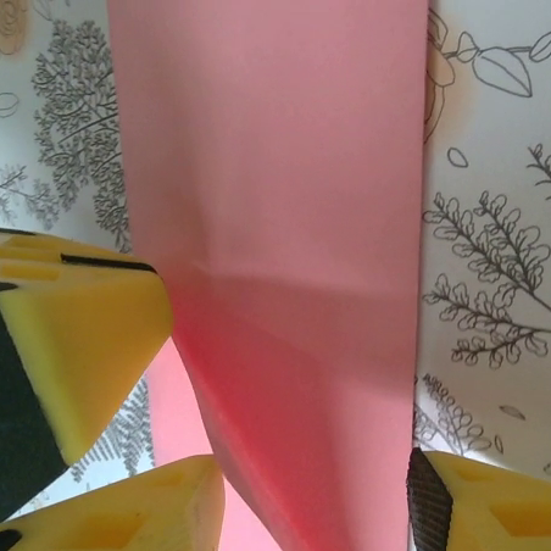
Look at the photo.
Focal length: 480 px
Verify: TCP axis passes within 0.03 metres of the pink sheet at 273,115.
no
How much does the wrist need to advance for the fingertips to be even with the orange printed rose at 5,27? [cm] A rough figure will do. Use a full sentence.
The axial distance from the jaws to the orange printed rose at 5,27 is 12 centimetres.
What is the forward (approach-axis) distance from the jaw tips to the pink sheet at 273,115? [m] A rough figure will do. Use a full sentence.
The along-axis distance from the fingertips to the pink sheet at 273,115 works out to 0.05 metres.
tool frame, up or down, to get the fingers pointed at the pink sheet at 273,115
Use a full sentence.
In the gripper's frame, pointing straight at the pink sheet at 273,115 requires the gripper to move up.
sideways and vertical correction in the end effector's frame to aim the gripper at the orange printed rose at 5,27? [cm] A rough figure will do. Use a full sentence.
Aligning the claw with the orange printed rose at 5,27 in the end effector's frame takes 11 centimetres left and 9 centimetres up.
